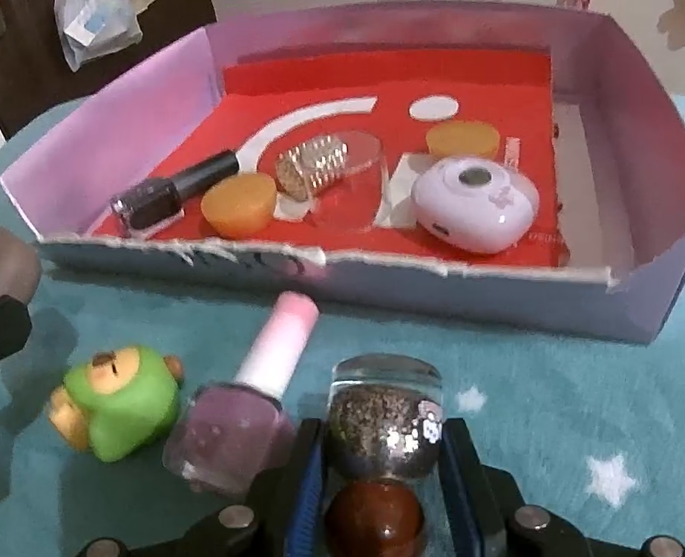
1. Estimate the camera's range to the point at (485, 333).
15.6 cm.
2. How far does the glitter bottle located at (384, 419) lie from the point of view of this shot?
10.6 cm.
3. Which has the larger depth value, the point at (559, 546) or the pink nail polish located at (247, 411)?
The pink nail polish located at (247, 411).
4. Camera-wise, the green plush toy located at (117, 408) or the point at (237, 226), which is closer?
The green plush toy located at (117, 408).
5. Guess how far the point at (561, 98) is from the lens.
27.4 cm.
6. Let me know the depth of the point at (503, 531).
6.9 cm.
7. Hey, which is nearer the camera, the point at (56, 1) or the point at (299, 451)?
The point at (299, 451).
